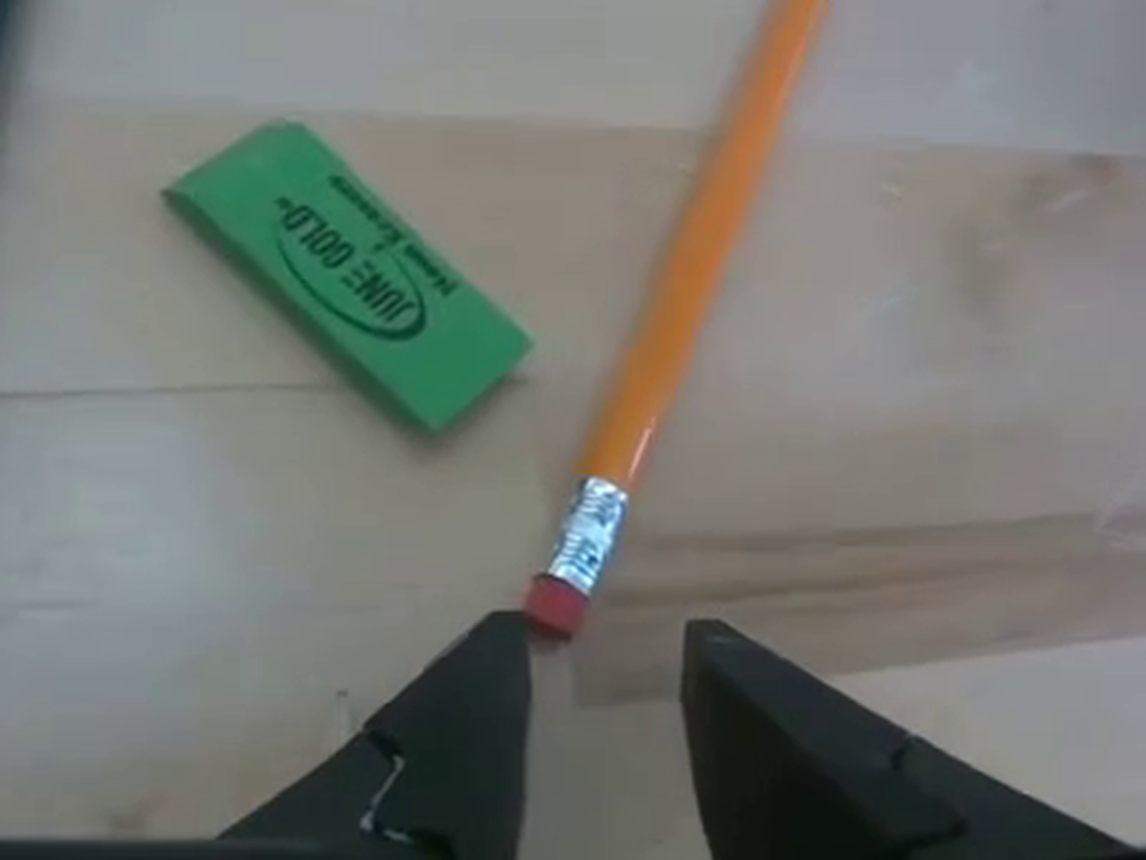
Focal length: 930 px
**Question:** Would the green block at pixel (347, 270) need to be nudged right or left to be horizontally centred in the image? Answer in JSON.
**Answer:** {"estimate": "right"}

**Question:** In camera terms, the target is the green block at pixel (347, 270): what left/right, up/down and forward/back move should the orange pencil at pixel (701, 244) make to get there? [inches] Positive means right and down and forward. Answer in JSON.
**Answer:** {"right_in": -1.8, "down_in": 0.3, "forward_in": -0.7}

